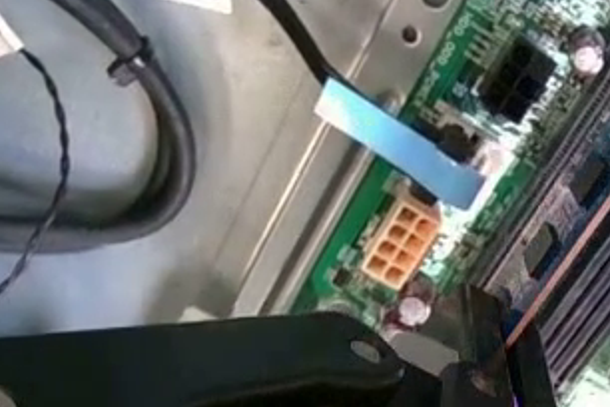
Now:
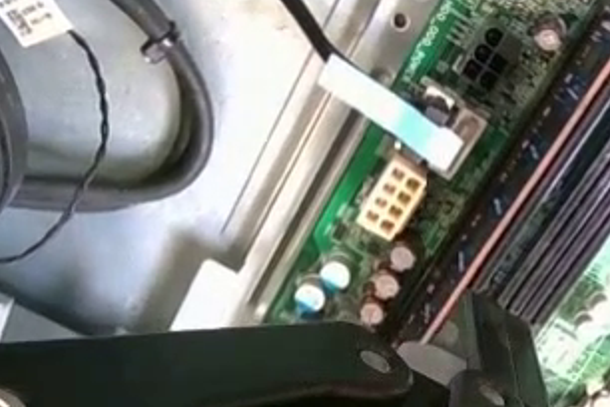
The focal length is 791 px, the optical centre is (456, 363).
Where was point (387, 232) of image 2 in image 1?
[395, 280]
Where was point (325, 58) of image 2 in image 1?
[322, 80]
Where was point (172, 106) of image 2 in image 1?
[147, 134]
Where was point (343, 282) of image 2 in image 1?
hidden
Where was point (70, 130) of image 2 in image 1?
[29, 162]
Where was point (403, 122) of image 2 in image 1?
[413, 154]
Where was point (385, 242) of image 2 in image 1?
[393, 291]
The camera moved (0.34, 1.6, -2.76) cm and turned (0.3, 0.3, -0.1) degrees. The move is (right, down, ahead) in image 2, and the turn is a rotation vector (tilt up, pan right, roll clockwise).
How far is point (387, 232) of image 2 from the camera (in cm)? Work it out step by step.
In image 1: (395, 280)
Lens distortion: small
With the camera's turn undone = (395, 280) rotated by (-0.3, -0.3, 0.1) degrees = (391, 284)
Parallax in y = 284 - 232 = 52 px
Pixels from centre = 284 - 363 = -79 px
Depth = (focal length · move down - pixels from centre · move ahead) / parallax = (791 · 1.6 - (-79) · (-2.76)) / 52 = (1265.6 - 218.04) / 52 = 1047.56 / 52 = 20.1 cm
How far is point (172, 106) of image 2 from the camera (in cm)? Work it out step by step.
In image 1: (147, 134)
Lens distortion: small
With the camera's turn undone = (147, 134) rotated by (-0.3, -0.3, 0.1) degrees = (143, 137)
Parallax in y = 137 - 106 = 31 px
Pixels from centre = 137 - 363 = -226 px
Depth = (focal length · move down - pixels from centre · move ahead) / parallax = (791 · 1.6 - (-226) · (-2.76)) / 31 = (1265.6 - 623.76) / 31 = 641.84 / 31 = 20.7 cm
